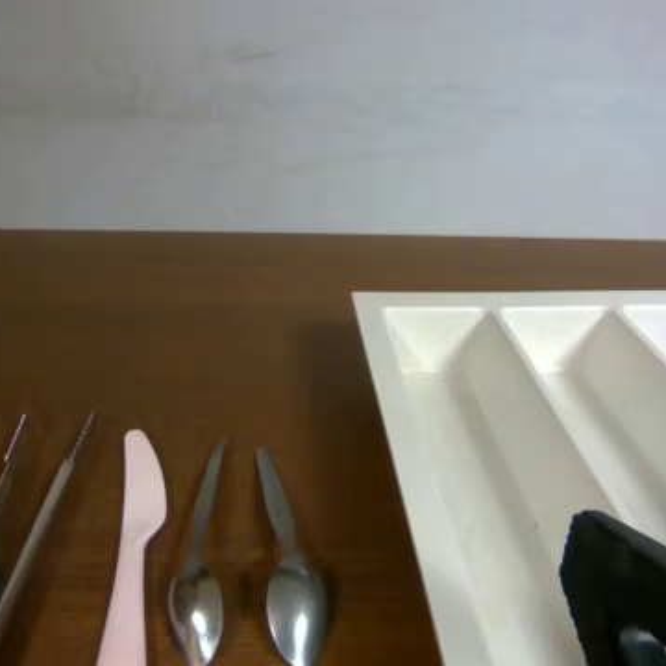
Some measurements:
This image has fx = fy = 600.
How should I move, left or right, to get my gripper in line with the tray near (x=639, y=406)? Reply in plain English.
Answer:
Aligning the TCP with the tray near (x=639, y=406) requires a shift to the right.
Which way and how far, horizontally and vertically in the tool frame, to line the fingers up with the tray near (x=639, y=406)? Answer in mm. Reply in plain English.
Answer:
The sideways and vertical offset from the gripper's axis to the tray near (x=639, y=406) is 216 mm right and 127 mm down.
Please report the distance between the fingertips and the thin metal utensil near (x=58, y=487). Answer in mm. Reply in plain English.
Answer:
The Euclidean distance from the gripper fingertips to the thin metal utensil near (x=58, y=487) is 263 mm.
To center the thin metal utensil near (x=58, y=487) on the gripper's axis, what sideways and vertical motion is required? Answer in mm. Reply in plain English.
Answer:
To line the gripper up with the thin metal utensil near (x=58, y=487) in its own frame, it should move 122 mm left and 144 mm down.
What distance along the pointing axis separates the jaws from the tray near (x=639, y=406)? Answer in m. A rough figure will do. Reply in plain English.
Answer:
The gripper's remaining advance to be level with the tray near (x=639, y=406) is 0.24 m.
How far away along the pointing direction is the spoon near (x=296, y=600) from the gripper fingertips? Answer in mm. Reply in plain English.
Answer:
The approach-axis offset between the TCP and the spoon near (x=296, y=600) is 108 mm.
